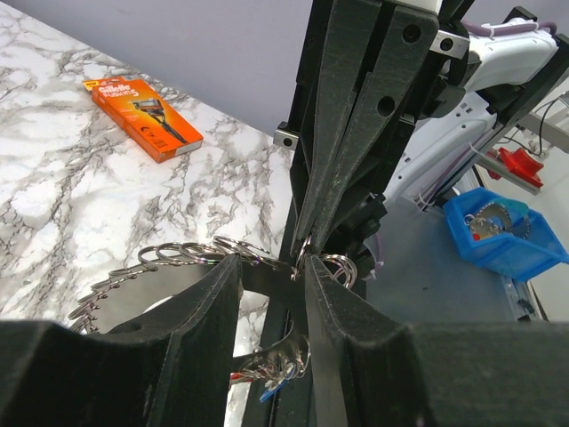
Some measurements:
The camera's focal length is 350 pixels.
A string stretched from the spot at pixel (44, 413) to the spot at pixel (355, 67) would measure 0.166m.
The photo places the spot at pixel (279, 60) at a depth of 0.700m.
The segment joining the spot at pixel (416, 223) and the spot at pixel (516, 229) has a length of 0.271m.
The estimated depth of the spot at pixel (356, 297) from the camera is 0.095m.
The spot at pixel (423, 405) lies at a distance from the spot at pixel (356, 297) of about 0.066m.
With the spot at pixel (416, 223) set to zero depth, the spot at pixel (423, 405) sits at -0.773m.
